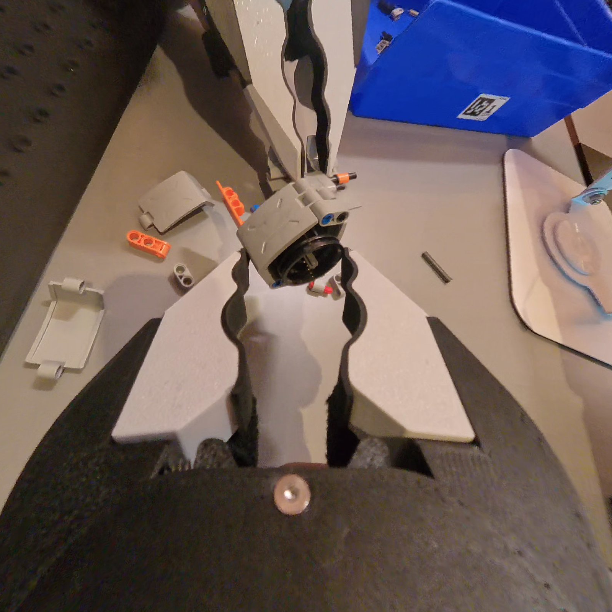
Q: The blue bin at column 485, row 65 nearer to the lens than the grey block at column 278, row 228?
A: no
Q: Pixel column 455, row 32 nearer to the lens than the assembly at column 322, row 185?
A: no
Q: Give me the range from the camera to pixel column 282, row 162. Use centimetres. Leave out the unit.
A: 18.9
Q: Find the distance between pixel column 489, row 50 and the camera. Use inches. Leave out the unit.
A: 9.0
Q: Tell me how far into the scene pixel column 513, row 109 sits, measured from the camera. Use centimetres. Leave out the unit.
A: 31.3
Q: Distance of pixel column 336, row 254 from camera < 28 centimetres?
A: yes
